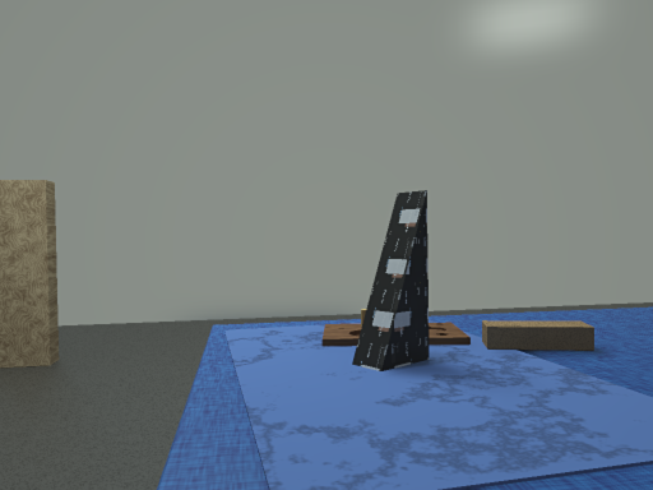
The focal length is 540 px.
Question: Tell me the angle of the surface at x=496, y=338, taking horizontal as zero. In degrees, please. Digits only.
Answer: 90

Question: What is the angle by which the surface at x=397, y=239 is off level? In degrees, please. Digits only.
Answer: 68

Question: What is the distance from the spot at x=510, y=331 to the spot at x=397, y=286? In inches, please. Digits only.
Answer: 6.5

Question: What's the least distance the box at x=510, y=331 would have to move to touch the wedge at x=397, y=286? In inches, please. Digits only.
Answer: 3.5

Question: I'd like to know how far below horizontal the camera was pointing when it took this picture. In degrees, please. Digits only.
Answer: 1

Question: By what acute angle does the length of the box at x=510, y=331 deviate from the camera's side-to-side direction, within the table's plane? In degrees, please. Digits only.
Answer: 8

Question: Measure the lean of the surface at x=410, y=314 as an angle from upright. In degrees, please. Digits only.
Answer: 0

